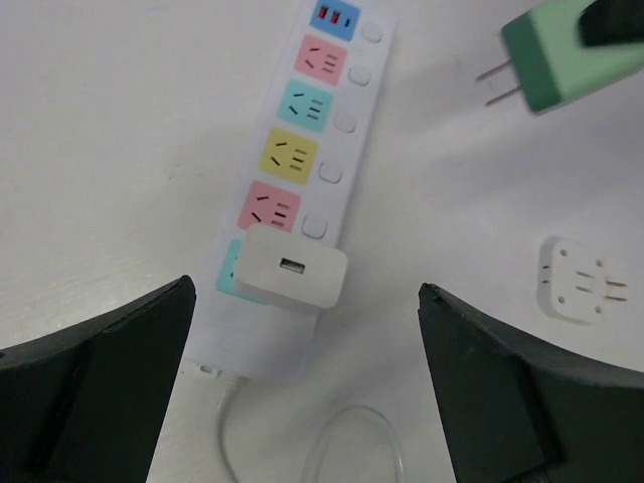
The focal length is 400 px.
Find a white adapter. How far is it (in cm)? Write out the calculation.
Position in the image: (287, 271)
Endpoints: (240, 254), (341, 288)
Apparent size = √((341 - 240)² + (288 - 254)²) = 107 px
Actual size ≈ 5.3 cm
Depth = focal length × actual size / apparent size = 400 × 5.3 / 107 = 19.8 cm
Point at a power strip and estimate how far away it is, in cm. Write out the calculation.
Position in the image: (309, 135)
Endpoints: (245, 176), (347, 204)
Apparent size = √((347 - 245)² + (204 - 176)²) = 106 px
Actual size ≈ 7.1 cm
Depth = focal length × actual size / apparent size = 400 × 7.1 / 106 = 26.8 cm
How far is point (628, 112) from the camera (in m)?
0.403
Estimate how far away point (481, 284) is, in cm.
31.6
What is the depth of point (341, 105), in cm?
28.7
